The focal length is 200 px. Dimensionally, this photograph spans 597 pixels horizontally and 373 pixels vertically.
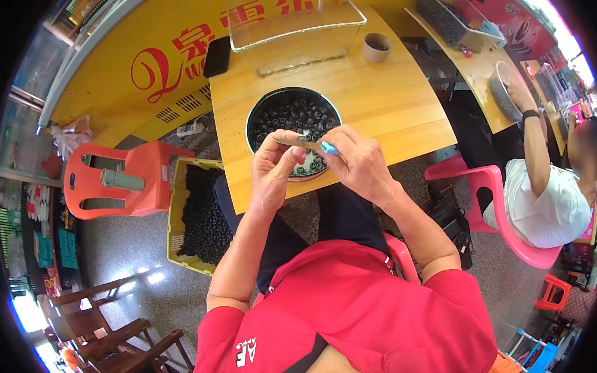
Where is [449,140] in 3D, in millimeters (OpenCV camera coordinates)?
(398, -126, 417)

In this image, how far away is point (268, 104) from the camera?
0.446 meters

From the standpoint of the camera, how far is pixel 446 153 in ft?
2.977

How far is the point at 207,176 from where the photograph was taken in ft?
2.868

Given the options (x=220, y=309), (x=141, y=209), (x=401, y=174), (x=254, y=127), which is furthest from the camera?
(x=401, y=174)

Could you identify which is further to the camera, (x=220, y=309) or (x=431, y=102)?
(x=431, y=102)

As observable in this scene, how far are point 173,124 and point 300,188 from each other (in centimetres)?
99.1

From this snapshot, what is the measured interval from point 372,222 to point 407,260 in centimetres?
15.2

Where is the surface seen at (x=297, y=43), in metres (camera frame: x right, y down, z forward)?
(-0.004, -0.410, 0.474)

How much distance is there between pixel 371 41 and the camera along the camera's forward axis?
0.440 m

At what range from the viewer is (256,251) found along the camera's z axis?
331 millimetres

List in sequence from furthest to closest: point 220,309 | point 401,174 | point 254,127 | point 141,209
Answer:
point 401,174 → point 141,209 → point 254,127 → point 220,309

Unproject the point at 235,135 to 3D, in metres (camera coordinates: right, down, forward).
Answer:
(-0.151, -0.123, 0.462)

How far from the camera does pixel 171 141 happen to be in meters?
1.051

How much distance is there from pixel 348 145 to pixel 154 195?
0.837m

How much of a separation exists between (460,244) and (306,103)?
676 mm

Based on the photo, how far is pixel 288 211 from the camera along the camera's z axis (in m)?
0.965

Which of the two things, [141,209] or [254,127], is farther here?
[141,209]

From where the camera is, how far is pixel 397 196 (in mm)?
289

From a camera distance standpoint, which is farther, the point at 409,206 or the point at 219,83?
the point at 219,83

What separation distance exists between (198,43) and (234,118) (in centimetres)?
37.2

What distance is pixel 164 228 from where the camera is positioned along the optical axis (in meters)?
0.992

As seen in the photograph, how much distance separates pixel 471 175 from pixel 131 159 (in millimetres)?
1487
